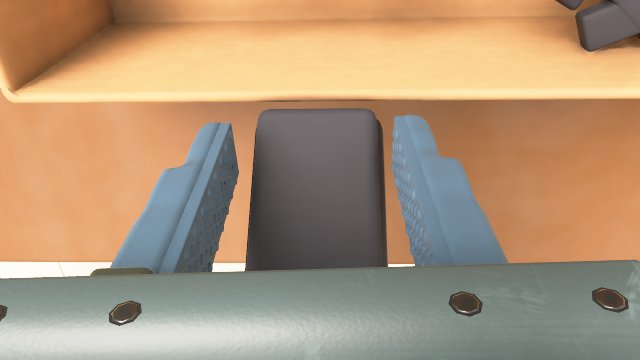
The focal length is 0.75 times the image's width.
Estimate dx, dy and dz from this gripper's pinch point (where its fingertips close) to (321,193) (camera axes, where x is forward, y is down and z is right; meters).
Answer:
(0.000, 0.016, 0.003)

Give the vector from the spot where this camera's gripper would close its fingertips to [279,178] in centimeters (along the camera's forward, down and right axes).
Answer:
(0.3, 1.1, -1.2)

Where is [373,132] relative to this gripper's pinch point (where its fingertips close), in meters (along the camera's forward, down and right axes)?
(0.010, -0.005, 0.021)

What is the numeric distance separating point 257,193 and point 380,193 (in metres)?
0.046

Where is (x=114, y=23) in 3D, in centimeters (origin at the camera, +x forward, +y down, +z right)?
(27.3, -8.9, -11.7)

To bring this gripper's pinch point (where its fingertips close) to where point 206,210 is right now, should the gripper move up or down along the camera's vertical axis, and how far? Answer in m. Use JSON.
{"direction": "down", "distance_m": 0.020}

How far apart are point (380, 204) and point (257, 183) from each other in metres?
0.046

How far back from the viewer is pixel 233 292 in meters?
0.075

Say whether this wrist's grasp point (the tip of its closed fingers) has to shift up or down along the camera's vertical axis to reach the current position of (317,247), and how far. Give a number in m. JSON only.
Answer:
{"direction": "down", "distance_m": 0.034}

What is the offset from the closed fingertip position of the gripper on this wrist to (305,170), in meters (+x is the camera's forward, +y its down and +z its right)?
(0.004, 0.009, -0.003)

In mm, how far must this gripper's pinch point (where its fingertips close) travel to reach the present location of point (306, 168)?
9

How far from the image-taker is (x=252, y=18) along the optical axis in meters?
0.272

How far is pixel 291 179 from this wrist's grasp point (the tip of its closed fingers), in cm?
1.4

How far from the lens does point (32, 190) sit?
35.0 cm

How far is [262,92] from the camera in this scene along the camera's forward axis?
18.6cm

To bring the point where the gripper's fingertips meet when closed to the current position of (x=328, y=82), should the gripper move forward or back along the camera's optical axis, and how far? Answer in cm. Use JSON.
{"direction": "forward", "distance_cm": 2.7}

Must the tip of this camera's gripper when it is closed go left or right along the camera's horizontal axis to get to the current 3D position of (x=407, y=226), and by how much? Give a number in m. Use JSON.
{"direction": "right", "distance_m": 0.026}

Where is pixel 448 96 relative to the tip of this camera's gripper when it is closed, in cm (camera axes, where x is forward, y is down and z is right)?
(2.0, -2.0, 5.1)

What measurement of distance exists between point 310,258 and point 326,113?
0.177ft

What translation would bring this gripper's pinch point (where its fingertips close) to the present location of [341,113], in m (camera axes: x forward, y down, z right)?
(0.012, -0.012, 0.010)
